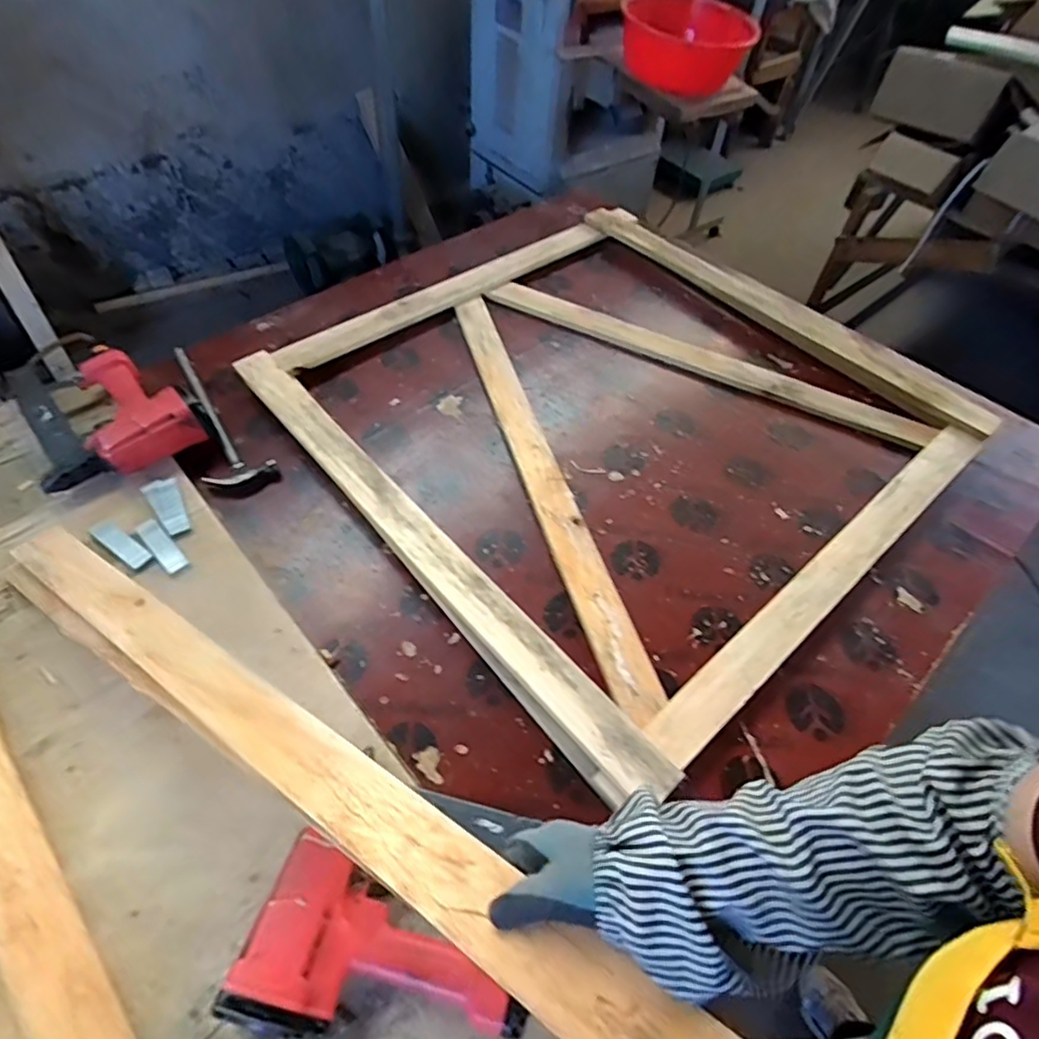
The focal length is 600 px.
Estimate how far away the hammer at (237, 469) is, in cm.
97.4
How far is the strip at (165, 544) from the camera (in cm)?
83.6
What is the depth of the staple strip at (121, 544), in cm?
83.6
